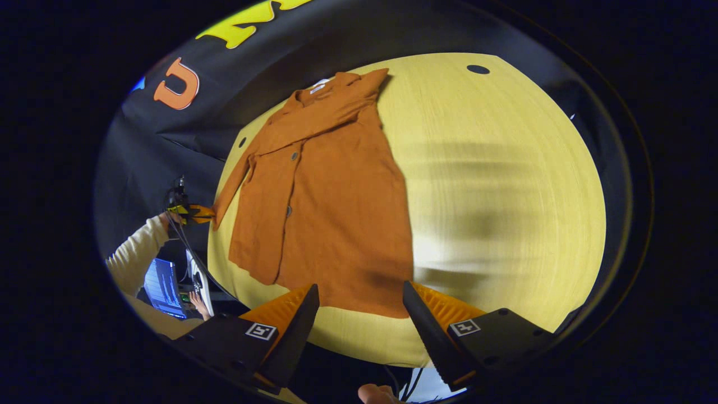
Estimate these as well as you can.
By my estimate, the spot at [439, 215] is 20 centimeters from the camera.
The straight-line distance between the spot at [414, 85] and the spot at [439, 215] is 30 centimeters.
The spot at [445, 262] appears at a camera distance of 18 centimeters.
From the lens, the spot at [420, 232] is about 21 centimeters away.
